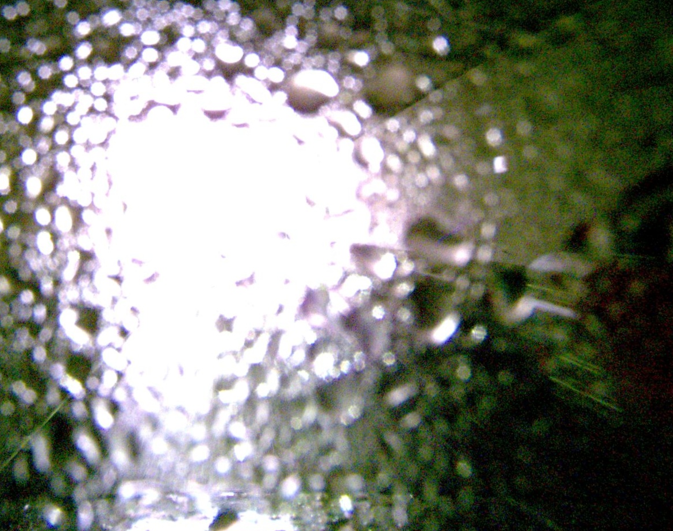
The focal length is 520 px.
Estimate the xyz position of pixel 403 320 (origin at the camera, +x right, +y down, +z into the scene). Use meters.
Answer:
(1.01, 0.86, 8.75)

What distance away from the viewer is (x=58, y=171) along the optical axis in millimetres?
17382

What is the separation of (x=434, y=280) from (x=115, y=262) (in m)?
11.7

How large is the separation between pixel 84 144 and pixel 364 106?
12.5 metres

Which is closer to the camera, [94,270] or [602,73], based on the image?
[602,73]

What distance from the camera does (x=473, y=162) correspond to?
17.3m

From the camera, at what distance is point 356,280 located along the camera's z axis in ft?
46.9

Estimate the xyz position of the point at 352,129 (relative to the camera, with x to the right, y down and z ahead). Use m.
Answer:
(0.89, -7.93, 30.80)

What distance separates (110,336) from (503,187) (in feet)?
39.6

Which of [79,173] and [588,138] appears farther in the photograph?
[79,173]

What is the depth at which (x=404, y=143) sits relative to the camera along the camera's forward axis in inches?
932

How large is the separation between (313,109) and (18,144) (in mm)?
13163

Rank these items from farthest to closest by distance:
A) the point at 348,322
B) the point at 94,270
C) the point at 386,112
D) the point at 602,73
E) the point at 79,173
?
the point at 386,112, the point at 79,173, the point at 94,270, the point at 602,73, the point at 348,322

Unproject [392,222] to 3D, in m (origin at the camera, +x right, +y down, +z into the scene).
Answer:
(2.55, -2.08, 25.83)

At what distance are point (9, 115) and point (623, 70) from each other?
48.8 ft

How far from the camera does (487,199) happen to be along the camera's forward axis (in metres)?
16.6

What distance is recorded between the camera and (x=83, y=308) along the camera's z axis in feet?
29.3

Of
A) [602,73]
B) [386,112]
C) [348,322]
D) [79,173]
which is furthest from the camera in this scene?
[386,112]

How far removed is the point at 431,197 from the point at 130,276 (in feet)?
39.3

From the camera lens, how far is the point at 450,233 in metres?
19.3

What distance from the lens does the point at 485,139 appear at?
16.5 m

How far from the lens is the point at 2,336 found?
6.56 metres

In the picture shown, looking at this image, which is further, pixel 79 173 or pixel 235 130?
pixel 235 130
